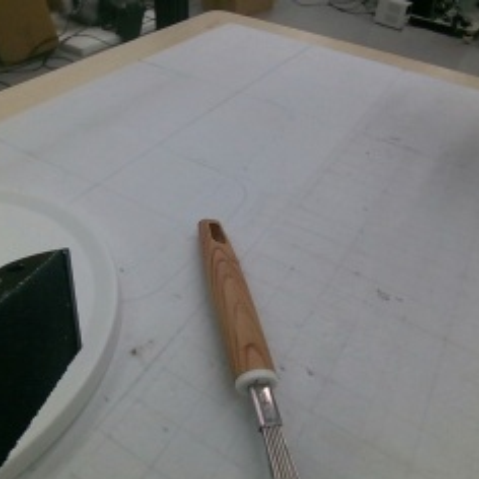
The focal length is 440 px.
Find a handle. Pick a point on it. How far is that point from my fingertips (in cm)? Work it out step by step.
Where the fingertips would meet: at (281, 272), depth: about 11.4 cm
Handle: at (248, 352), depth: about 20.3 cm
Forward = object depth - fingertip depth = 20.3 - 11.4 = 8.9 cm
Right of the fingertips: about -0.8 cm
Down from the fingertips: about 4.3 cm
Total distance = sqrt(forward^2 + right^2 + down^2) = sqrt(8.9^2 + (-0.8)^2 + 4.3^2) = 9.9 cm
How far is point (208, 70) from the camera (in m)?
0.492
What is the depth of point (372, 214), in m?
0.324
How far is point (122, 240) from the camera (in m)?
0.282
